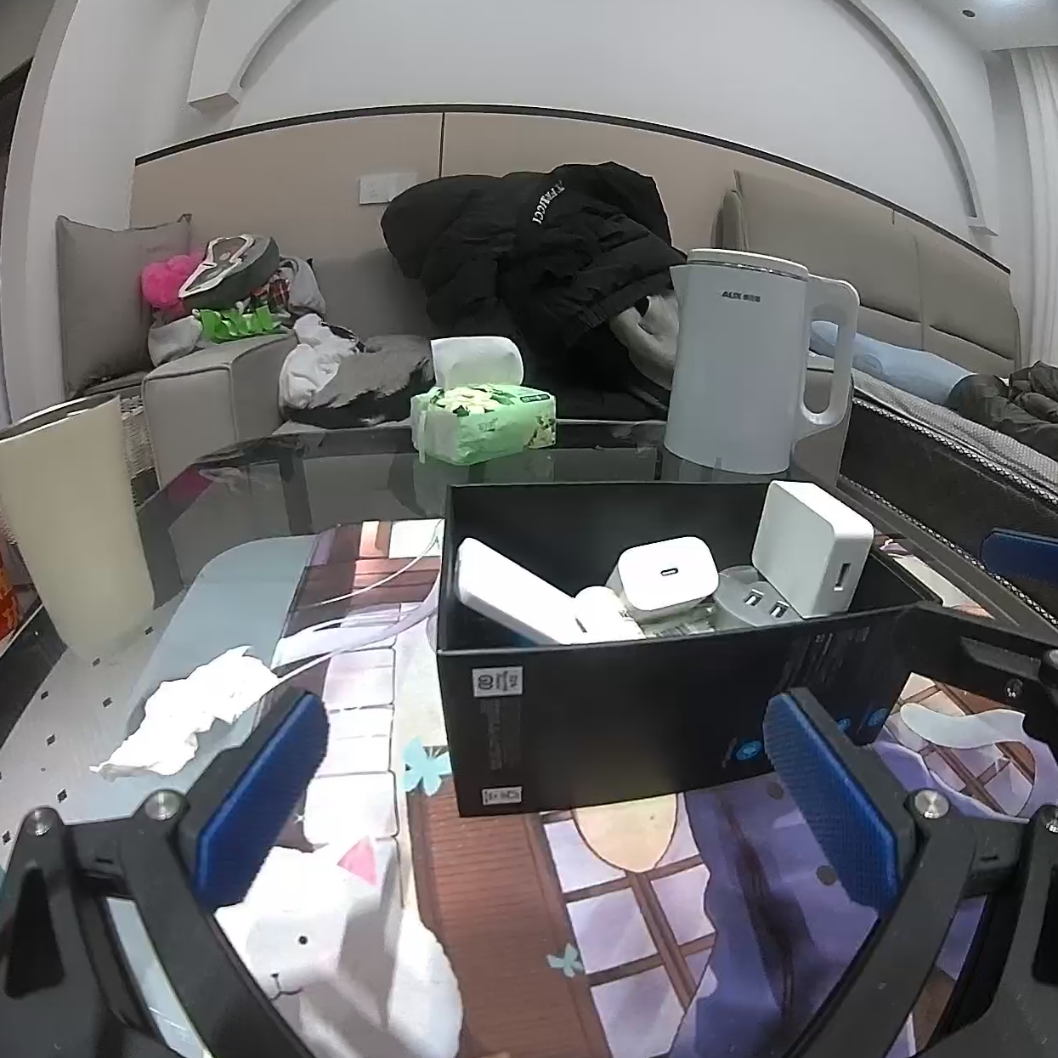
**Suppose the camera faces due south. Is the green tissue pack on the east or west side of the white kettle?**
East.

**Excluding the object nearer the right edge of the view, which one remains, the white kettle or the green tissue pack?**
The green tissue pack.

